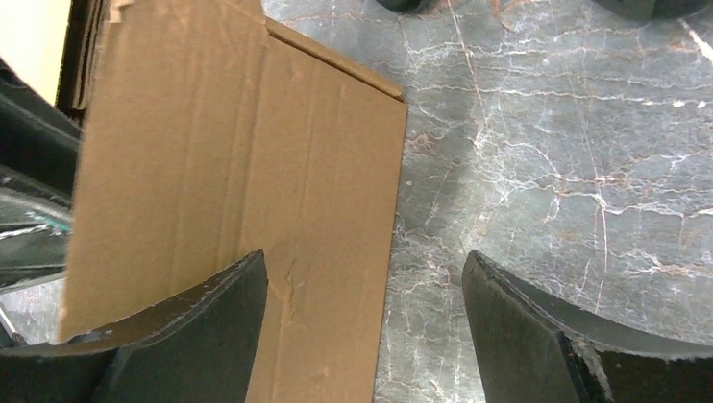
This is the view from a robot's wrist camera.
how much farther is the surface at (462, 116) compared to the surface at (327, 179)
Answer:
2.8 centimeters
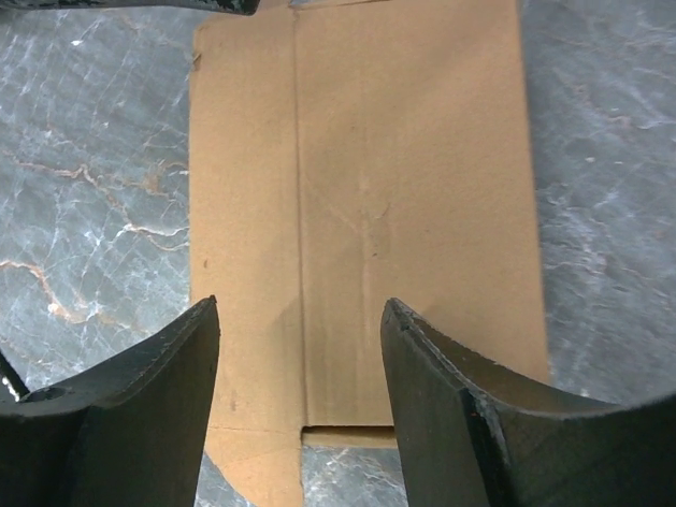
how much farther is the surface at (96, 160) compared to the surface at (464, 306)
Answer:
8.4 centimeters
